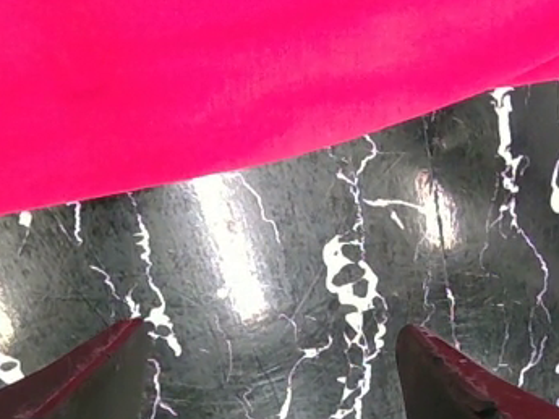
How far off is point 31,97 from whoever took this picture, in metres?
Maybe 0.233 m.
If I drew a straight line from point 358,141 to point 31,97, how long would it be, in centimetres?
~13.9 cm
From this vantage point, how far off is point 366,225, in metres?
It's 0.303 m away.
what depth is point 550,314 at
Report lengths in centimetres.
Point 550,314 sits about 35.5 cm away.
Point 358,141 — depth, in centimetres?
29.0 cm.
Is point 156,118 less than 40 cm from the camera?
yes
